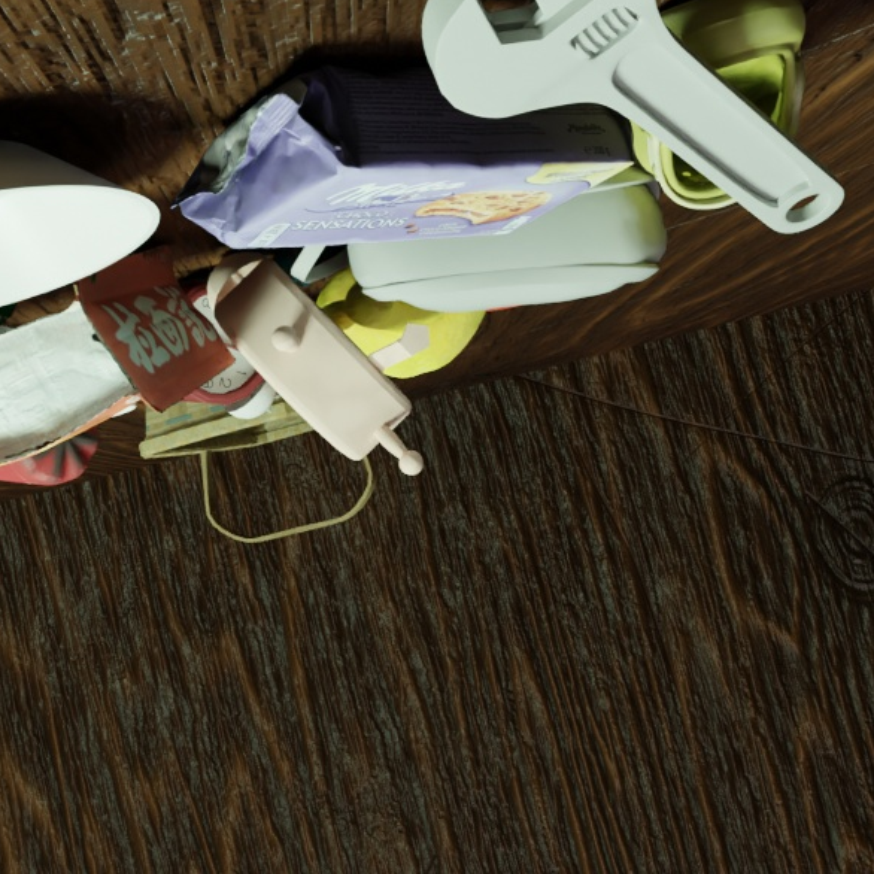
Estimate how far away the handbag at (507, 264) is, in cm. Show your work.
Edge pixels: (365, 295), (661, 217)
True size ≈ 18.4 cm
Size in the image = √((661 - 365)² + (295 - 217)²) = 306 px
Focal length ≈ 1370 px
Depth = focal length × true size / size in the image = 1370 × 18.4 / 306 = 82.4 cm
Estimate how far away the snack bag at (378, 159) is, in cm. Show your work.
Edge pixels: (182, 191), (633, 165)
True size ≈ 20.2 cm
Size in the image = √((633 - 182)² + (191 - 165)²) = 452 px
Depth = focal length × true size / size in the image = 1370 × 20.2 / 452 = 61.2 cm
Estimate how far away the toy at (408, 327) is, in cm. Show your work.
Edge pixels: (317, 296), (468, 344)
True size ≈ 11.4 cm
Size in the image = √((468 - 317)² + (344 - 296)²) = 158 px
Depth = focal length × true size / size in the image = 1370 × 11.4 / 158 = 98.8 cm
